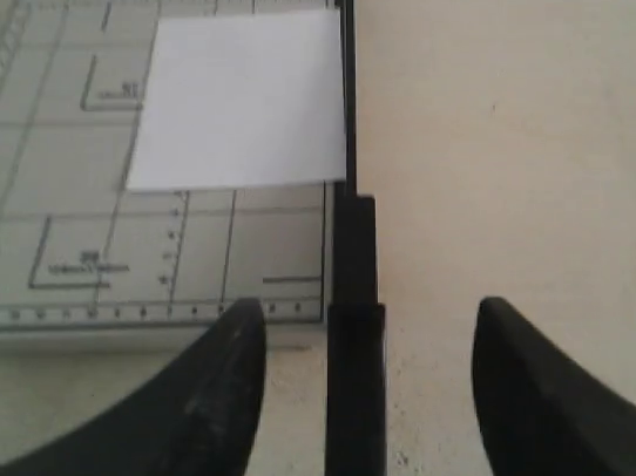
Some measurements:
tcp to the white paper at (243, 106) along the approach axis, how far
Around 17.5 centimeters forward.

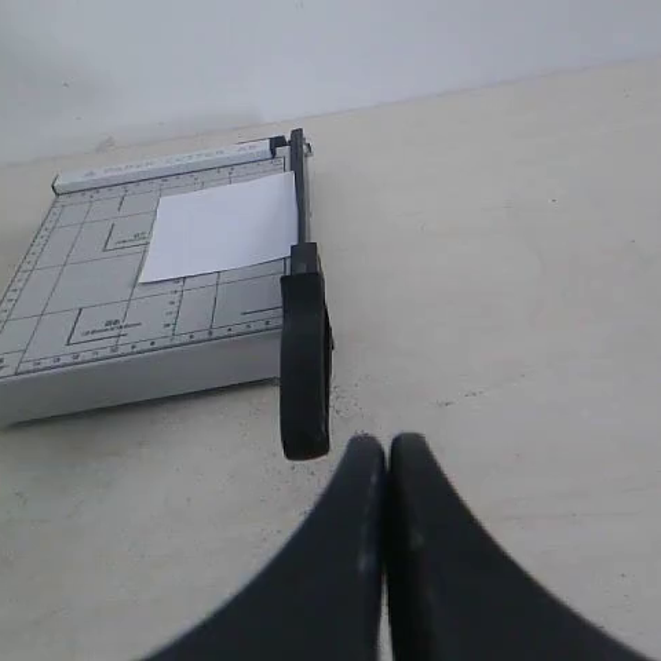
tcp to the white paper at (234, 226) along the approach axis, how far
Around 33.0 centimeters forward.

